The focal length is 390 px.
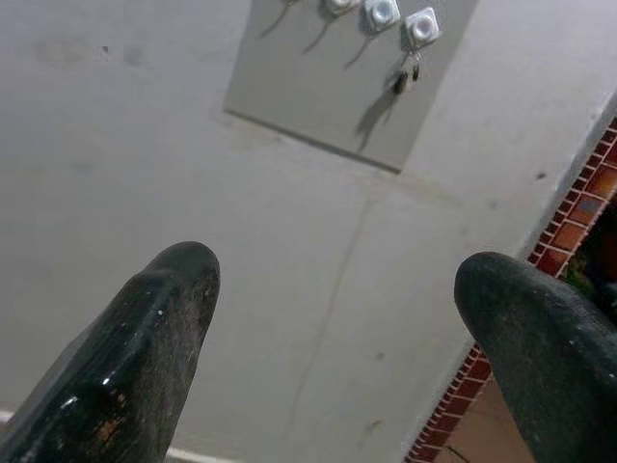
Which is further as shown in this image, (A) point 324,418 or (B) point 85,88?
(A) point 324,418

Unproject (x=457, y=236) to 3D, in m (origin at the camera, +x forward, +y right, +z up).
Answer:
(0.681, 0.253, -0.007)

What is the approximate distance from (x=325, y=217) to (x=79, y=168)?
40.0 cm

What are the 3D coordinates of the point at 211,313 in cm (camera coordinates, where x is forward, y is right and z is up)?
(9.8, -2.5, -2.0)

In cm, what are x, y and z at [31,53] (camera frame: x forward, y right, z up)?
(55.1, -39.8, 25.5)

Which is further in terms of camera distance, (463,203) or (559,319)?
(463,203)

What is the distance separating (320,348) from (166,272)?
726 millimetres

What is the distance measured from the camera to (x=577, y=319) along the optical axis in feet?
0.217

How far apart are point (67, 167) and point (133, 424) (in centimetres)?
67.5

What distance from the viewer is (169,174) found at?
24.52 inches

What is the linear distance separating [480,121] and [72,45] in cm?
60.7

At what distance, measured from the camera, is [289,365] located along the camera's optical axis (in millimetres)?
784

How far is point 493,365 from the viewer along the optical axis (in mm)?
87

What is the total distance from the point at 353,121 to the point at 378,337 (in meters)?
0.415

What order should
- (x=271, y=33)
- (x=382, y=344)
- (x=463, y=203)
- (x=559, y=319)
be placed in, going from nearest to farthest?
(x=559, y=319) → (x=271, y=33) → (x=463, y=203) → (x=382, y=344)

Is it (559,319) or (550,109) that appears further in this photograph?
(550,109)

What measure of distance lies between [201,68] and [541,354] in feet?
1.934

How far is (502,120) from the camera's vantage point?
0.603 metres

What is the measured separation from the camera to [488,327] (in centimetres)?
8.8

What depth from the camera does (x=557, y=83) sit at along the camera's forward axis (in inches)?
23.02

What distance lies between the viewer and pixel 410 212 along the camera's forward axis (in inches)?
25.94

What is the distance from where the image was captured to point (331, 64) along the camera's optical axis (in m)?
0.553

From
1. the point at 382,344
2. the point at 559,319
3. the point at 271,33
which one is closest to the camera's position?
the point at 559,319
